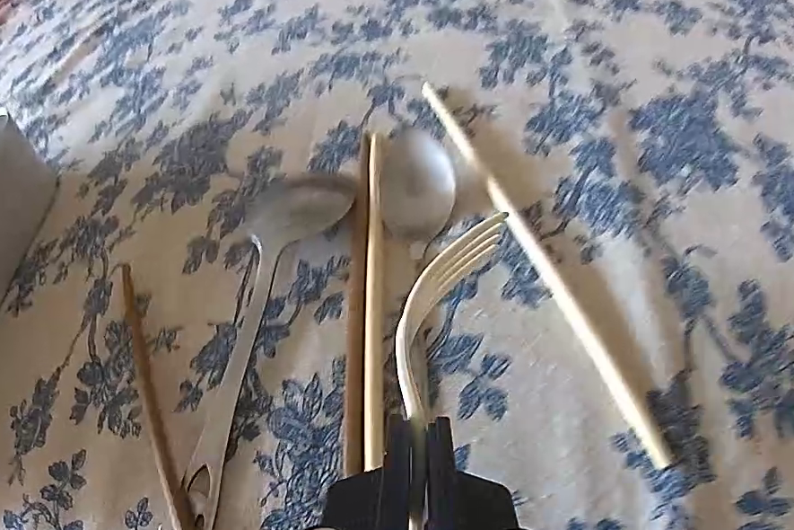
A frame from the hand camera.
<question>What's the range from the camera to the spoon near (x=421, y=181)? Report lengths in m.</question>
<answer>0.216</answer>
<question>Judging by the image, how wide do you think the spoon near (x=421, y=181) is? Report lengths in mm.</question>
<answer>30</answer>
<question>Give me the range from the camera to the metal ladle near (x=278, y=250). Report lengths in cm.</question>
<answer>20.7</answer>
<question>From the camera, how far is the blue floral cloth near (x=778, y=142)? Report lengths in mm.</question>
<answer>206</answer>
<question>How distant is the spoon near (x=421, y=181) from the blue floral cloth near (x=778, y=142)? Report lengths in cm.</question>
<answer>16.5</answer>
